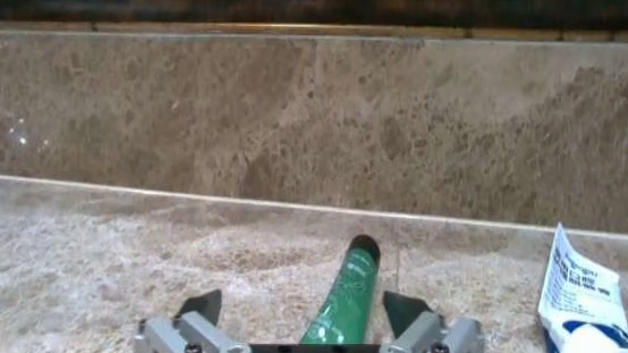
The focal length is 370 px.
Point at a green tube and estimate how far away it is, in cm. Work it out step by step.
Pixel: (347, 292)
Edge pixels: (331, 287), (371, 308)
Size in pixels = sqrt((371 - 331)**2 + (308 - 287)**2) = 45 px
True size ~ 2.6 cm
Distance from the camera = focal length * true size / size in pixels = 370 * 2.6 / 45 = 21.4 cm
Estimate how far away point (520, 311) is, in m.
0.243
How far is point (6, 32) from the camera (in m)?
0.379
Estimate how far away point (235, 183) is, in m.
0.374
